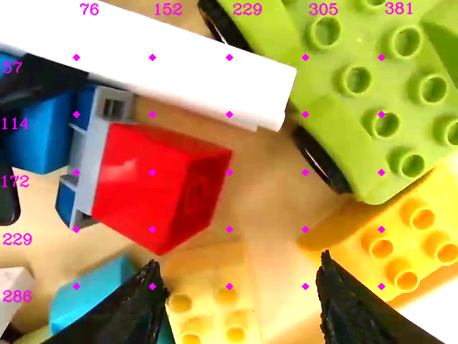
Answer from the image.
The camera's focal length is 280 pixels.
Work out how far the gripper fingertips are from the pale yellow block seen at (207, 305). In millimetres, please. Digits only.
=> 16
